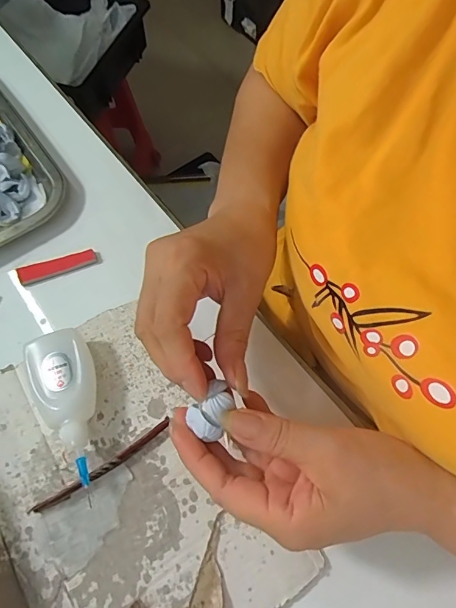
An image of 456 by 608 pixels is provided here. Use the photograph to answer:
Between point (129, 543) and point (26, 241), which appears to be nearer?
point (129, 543)

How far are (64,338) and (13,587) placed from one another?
0.498ft

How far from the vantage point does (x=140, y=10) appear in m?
0.870

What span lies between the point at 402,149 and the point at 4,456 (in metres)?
0.307

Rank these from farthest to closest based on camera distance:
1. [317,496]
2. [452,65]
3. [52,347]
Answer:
[52,347] > [317,496] > [452,65]

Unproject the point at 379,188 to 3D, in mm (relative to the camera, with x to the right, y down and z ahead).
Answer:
(73, -55, 198)

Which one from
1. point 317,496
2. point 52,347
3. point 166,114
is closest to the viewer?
point 317,496

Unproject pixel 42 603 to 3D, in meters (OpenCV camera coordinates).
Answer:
(-0.110, 0.178, 0.246)

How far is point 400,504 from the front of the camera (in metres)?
0.199

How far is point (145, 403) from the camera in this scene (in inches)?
11.74

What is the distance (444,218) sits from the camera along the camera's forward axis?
0.186 metres

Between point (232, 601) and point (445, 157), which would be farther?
point (232, 601)

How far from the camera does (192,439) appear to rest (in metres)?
0.224

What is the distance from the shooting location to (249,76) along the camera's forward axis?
37.3 centimetres

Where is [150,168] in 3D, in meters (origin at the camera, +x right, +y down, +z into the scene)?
(-0.277, -0.480, 1.470)

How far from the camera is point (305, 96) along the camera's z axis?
0.894 ft

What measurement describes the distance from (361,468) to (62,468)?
19.8 cm

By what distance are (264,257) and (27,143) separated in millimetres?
282

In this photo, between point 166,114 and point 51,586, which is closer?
point 51,586

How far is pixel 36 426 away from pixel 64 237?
6.51 inches

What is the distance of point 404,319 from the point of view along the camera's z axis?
19.3cm

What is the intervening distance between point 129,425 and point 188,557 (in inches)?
3.61

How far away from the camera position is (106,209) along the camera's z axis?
0.388 metres
